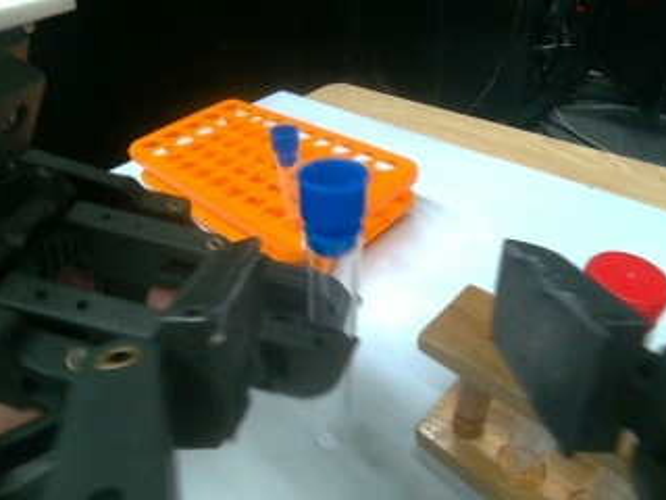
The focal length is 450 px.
Operator: What's the range from the camera to the wooden rack at pixel (477, 415)? Use a full sentence.
Robot: The z-distance from the camera to the wooden rack at pixel (477, 415) is 7.6 in.
Operator: Could you estimate how far point (656, 92) is from the camera? Use a full sentence.
Robot: The distance between the camera and point (656, 92) comes out to 54.1 in.
Operator: i need the depth for point (211, 440)
Use a full sentence.
Robot: Point (211, 440) has a depth from the camera of 2.9 in.
Operator: Find the depth of point (546, 40). Use a full sentence.
Robot: Judging by eye, point (546, 40) is 63.2 in from the camera.
Operator: Is distance camera to point (556, 398) smaller than 1.4 in?
Robot: No
Operator: what depth is point (136, 465) at
Use a full sentence.
Robot: In camera coordinates, point (136, 465) has a depth of 1.8 in.
Operator: Hey, which is nearer the camera, point (388, 330) or point (606, 351)? Use a full sentence.
Robot: Of point (388, 330) and point (606, 351), the one in front from the camera's view is point (606, 351).
